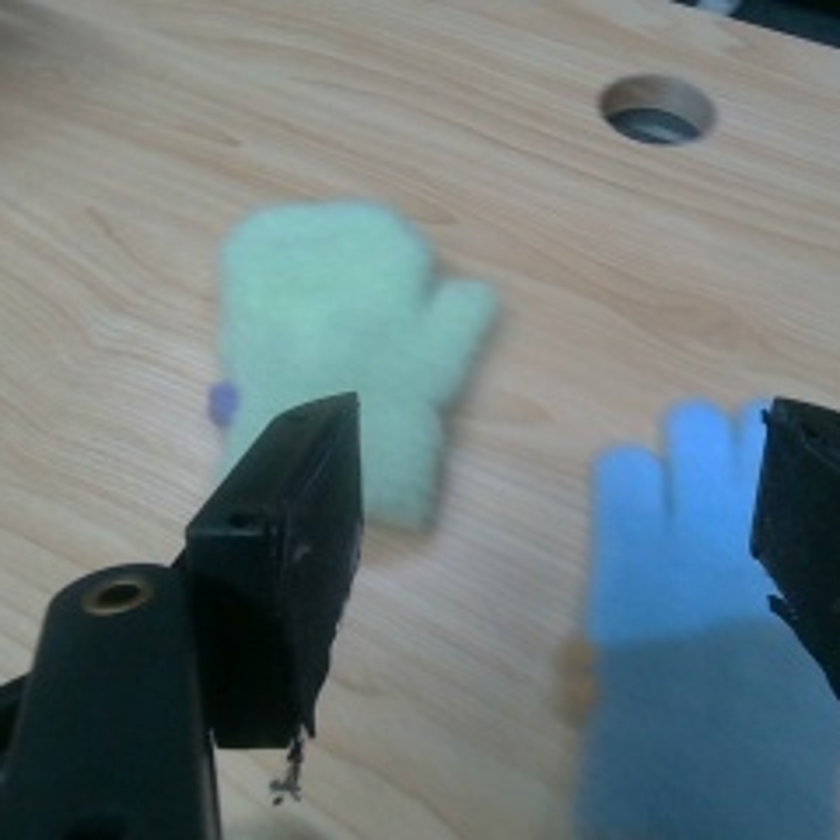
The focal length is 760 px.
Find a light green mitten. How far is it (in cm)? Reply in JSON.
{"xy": [344, 323], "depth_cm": 22.9}
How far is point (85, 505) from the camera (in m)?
0.216
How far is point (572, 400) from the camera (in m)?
0.238
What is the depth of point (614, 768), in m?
0.168
